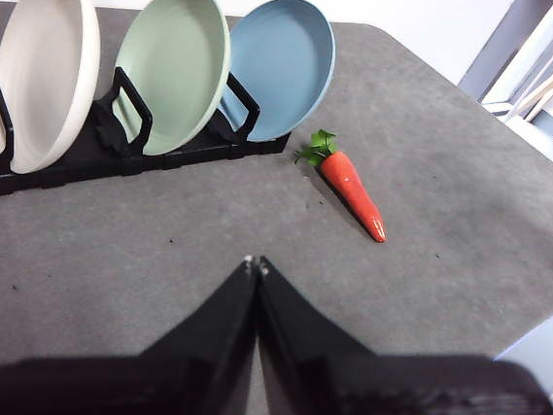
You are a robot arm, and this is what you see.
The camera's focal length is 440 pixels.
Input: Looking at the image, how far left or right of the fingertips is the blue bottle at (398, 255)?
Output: I can't find the blue bottle in this picture.
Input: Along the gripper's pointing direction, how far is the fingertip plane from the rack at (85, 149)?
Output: 0.385 m.
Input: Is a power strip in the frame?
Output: No.
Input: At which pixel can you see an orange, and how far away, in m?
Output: I'd need a view that shows the orange, and this one doesn't.
